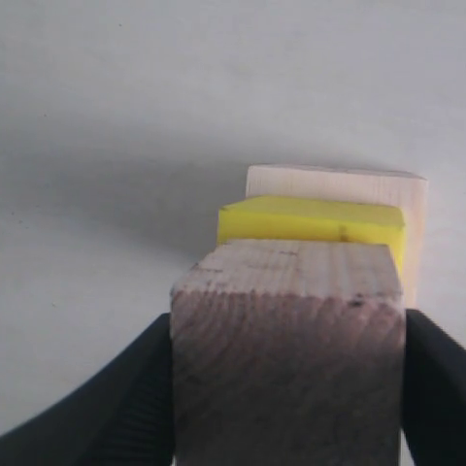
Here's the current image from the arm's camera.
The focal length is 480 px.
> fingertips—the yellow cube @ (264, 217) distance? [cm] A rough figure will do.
5
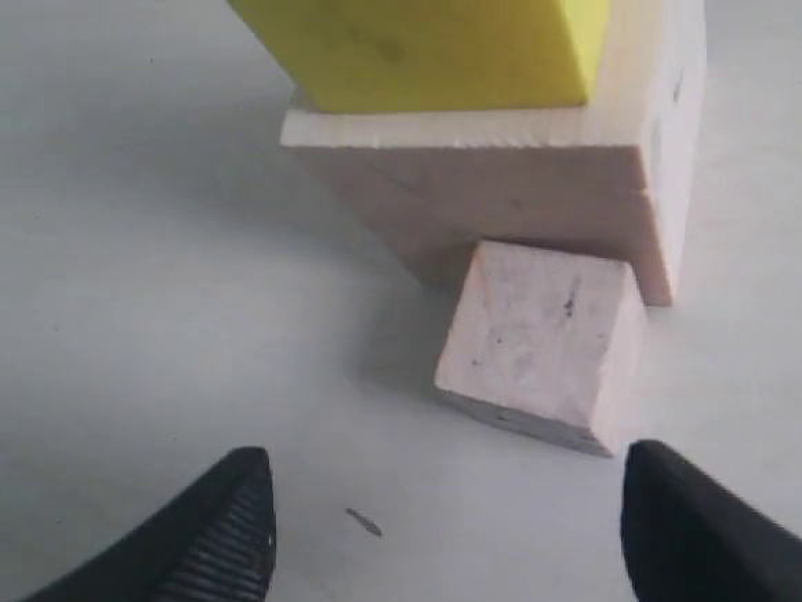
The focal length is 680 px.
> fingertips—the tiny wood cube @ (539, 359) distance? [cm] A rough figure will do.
5
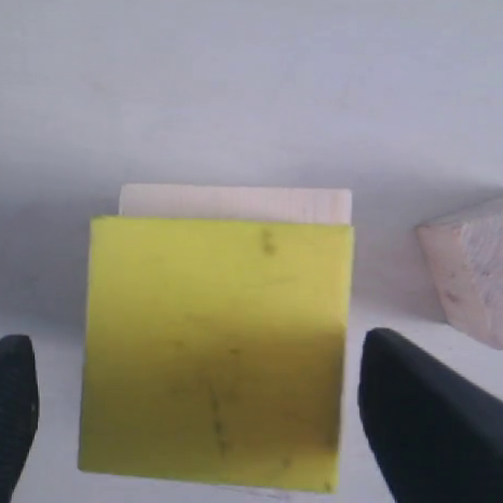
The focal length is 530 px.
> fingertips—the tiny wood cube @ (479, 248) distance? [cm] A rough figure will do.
13
